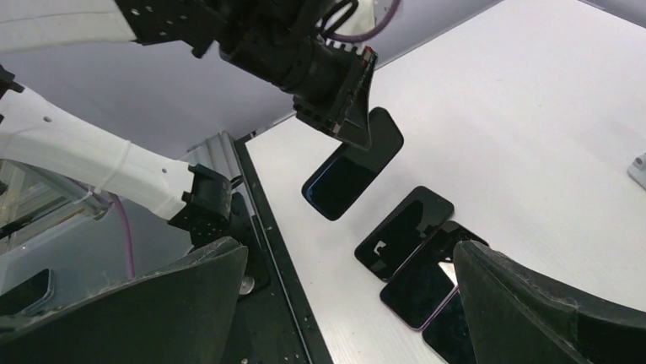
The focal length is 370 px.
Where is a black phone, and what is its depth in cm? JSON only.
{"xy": [416, 293], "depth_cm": 45.5}
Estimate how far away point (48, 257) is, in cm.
70.1
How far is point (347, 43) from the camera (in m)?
0.367
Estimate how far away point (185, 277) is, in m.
0.099
